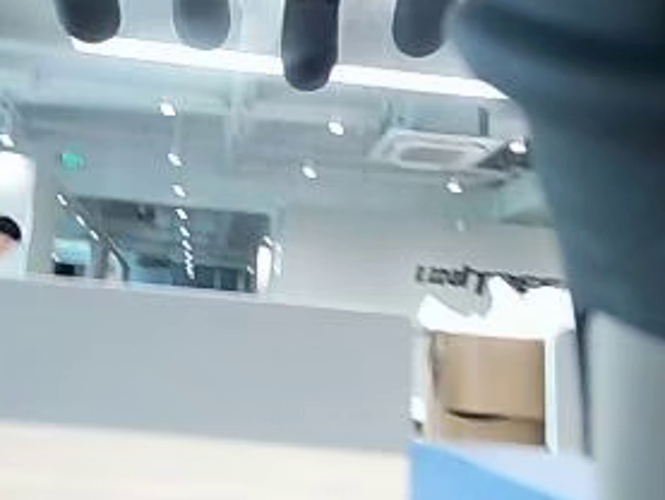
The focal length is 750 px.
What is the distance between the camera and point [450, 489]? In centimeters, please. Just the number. 23.1
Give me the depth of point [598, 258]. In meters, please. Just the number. 0.068
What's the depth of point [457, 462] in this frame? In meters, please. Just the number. 0.227
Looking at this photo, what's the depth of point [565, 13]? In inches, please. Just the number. 2.3
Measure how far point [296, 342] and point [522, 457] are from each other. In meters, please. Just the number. 0.669
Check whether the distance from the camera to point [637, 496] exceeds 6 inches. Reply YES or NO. NO
